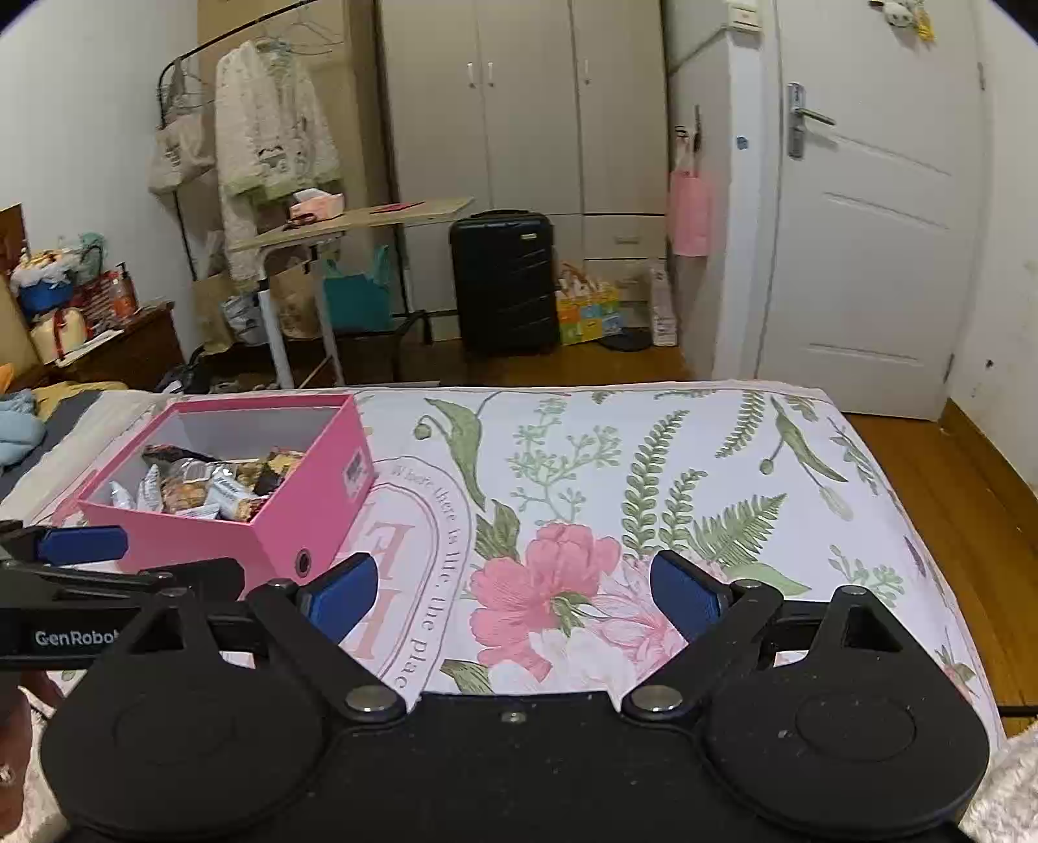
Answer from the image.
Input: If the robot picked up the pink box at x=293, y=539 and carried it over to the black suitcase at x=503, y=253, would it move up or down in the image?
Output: up
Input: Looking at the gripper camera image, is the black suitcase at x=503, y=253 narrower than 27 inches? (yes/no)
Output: yes
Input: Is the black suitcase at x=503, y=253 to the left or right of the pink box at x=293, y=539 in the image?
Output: right
